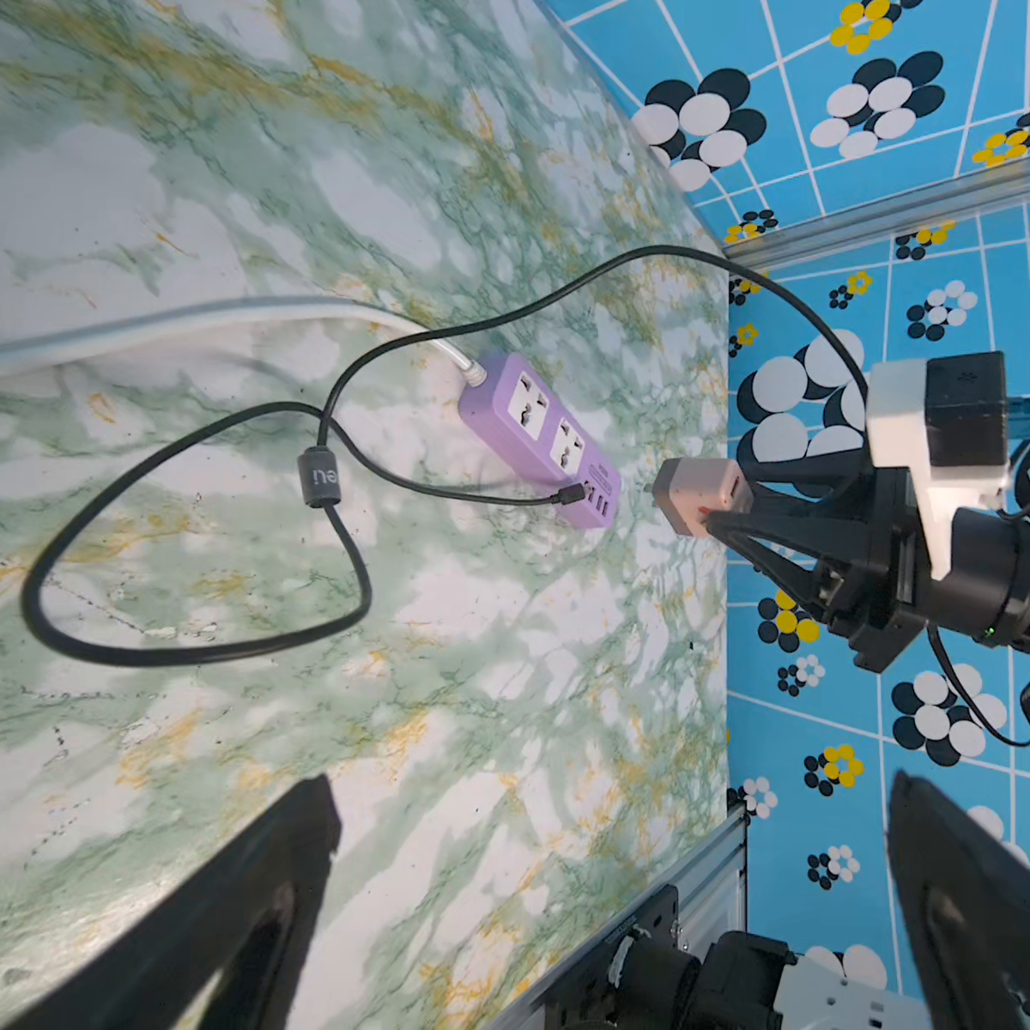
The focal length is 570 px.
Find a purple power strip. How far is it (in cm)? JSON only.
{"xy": [513, 413], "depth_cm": 37.8}
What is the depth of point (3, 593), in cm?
19.7
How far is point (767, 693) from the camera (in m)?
0.79
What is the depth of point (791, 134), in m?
0.66
